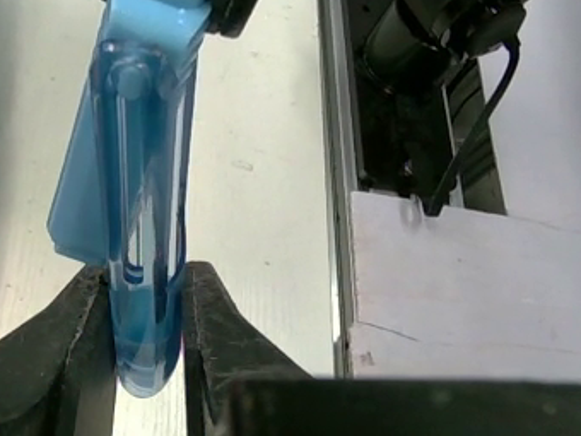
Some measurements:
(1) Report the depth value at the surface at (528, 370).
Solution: About 45.3 cm from the camera.
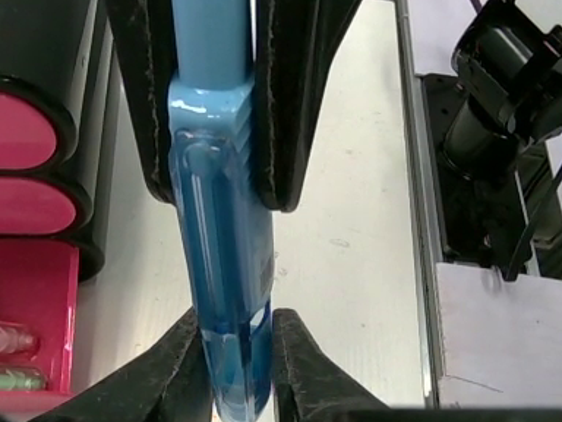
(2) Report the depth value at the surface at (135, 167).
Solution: About 44.8 cm from the camera.
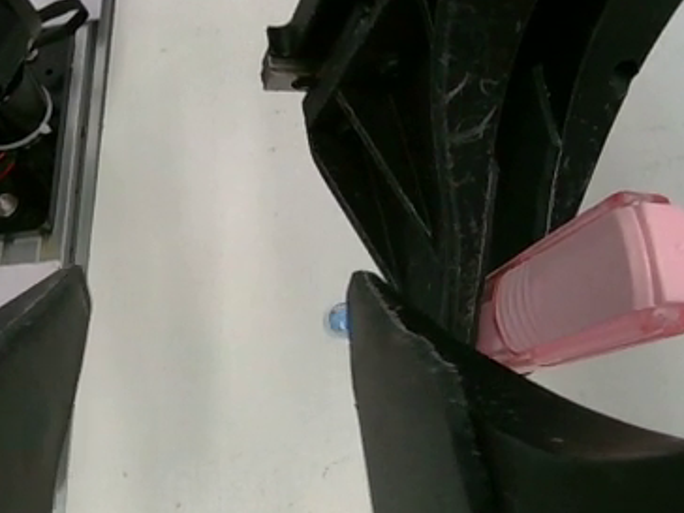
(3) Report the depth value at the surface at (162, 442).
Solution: About 44.2 cm from the camera.
